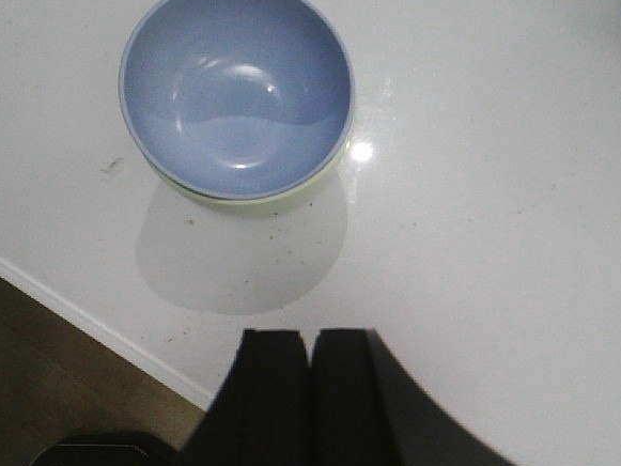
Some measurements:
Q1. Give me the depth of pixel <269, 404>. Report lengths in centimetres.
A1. 8.9cm.

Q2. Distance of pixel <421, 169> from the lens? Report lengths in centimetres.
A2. 36.6cm.

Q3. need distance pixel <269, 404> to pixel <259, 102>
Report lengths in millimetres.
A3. 300mm.

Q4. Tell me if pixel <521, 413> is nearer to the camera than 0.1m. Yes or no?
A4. No.

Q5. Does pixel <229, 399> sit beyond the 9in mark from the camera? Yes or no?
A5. No.

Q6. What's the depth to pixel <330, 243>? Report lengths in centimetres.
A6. 34.4cm.

